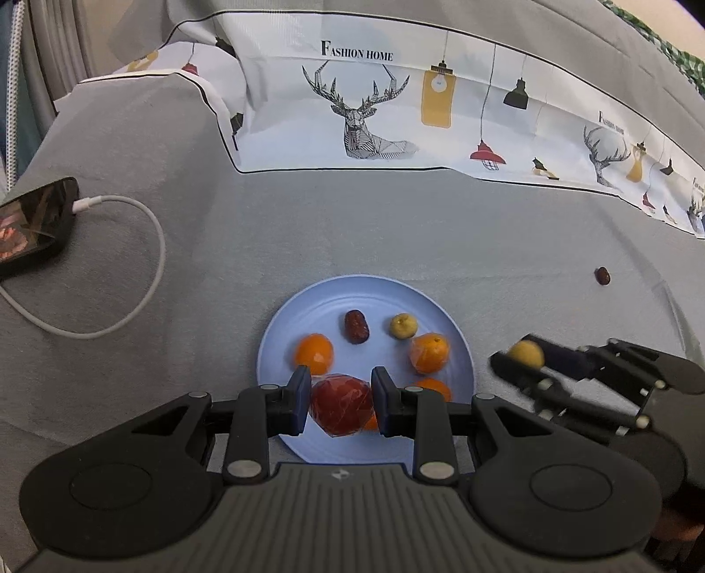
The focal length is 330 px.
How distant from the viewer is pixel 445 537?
0.136 feet

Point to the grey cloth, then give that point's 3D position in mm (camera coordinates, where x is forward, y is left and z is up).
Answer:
(440, 228), at (427, -132, 89)

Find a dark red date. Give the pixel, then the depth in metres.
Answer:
(356,326), 0.309 metres

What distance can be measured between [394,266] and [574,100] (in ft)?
1.928

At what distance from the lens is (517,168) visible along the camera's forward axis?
547mm

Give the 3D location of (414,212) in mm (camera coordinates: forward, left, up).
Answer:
(439, -100, 114)

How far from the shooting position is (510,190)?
0.504 m

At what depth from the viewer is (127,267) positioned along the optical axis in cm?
19.7

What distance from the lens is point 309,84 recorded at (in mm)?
463

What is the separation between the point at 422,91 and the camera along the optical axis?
50.2cm

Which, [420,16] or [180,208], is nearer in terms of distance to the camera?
[180,208]

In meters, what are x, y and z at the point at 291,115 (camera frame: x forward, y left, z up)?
(0.484, 0.087, 0.298)

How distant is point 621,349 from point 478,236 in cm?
30.1

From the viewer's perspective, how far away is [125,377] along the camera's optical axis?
0.602 ft

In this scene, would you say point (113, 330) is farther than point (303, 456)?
No

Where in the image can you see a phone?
(33, 225)

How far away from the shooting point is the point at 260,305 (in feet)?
1.069

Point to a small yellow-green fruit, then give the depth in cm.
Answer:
[402, 326], 31.2 cm

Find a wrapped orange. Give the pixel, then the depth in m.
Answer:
(429, 353), 0.283 m

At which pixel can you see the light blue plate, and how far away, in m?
(308,448), 0.248 m

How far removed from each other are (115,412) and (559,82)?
0.836 m

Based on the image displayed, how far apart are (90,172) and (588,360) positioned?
15.40 inches

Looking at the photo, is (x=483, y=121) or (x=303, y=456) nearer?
(x=303, y=456)
